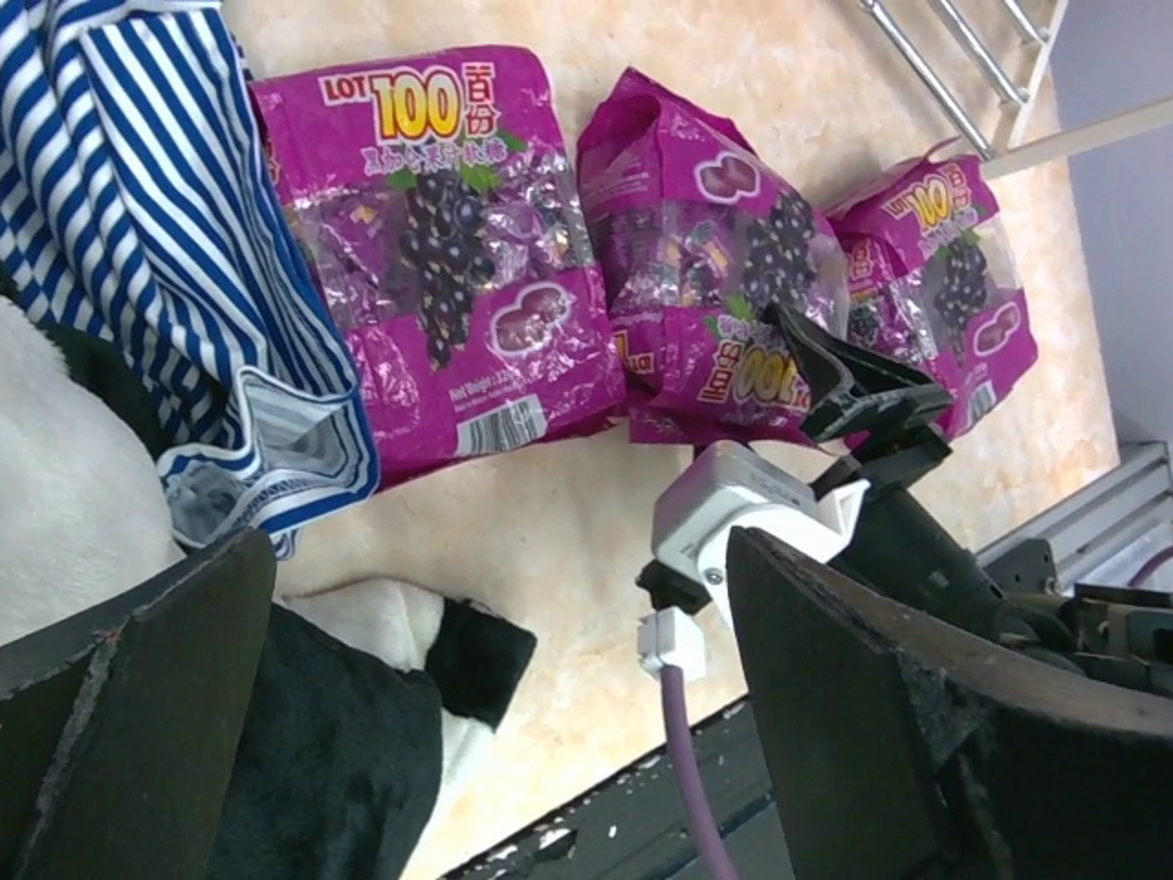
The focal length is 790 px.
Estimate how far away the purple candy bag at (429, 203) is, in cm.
30.2
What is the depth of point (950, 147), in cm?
55.1
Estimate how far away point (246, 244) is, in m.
0.29
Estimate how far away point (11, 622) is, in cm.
14.7
